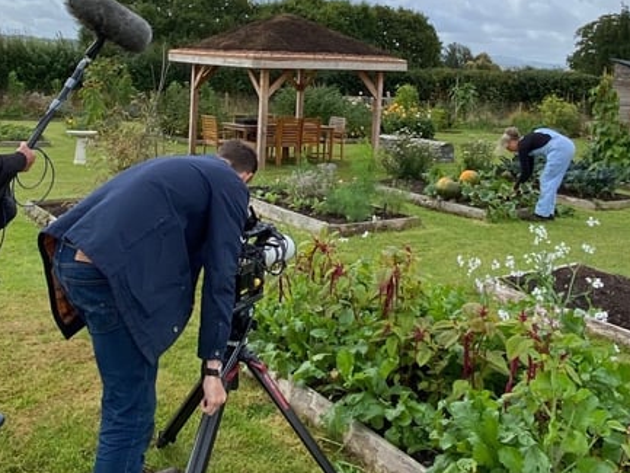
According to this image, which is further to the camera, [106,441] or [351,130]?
[351,130]

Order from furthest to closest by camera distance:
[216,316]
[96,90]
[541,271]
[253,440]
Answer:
[96,90] > [541,271] > [253,440] > [216,316]

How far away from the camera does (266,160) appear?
14.3m

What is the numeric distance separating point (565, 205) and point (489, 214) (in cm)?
175

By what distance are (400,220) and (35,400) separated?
5.49 m

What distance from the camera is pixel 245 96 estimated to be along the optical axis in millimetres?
25763

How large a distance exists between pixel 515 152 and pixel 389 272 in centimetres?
704

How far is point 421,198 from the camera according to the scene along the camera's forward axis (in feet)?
34.1

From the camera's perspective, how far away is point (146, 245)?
2.32 m

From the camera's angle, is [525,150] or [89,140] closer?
[525,150]

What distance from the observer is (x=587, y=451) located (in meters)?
2.59

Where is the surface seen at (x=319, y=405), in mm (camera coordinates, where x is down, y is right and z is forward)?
(857, 22, 3726)

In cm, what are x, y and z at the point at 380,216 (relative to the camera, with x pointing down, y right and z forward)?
(-25, 80, 887)

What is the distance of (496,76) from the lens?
28.5 meters

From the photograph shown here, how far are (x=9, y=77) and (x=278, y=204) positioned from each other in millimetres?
17239

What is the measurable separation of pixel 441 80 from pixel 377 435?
1041 inches

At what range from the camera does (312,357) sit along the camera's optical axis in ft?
12.7

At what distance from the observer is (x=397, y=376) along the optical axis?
11.7 feet

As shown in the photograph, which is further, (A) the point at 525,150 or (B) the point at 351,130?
(B) the point at 351,130

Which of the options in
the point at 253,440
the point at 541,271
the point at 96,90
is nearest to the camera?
the point at 253,440

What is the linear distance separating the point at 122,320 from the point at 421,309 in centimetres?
187

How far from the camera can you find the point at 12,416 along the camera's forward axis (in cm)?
375

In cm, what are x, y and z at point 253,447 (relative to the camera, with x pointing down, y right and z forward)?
(102, -30, 355)
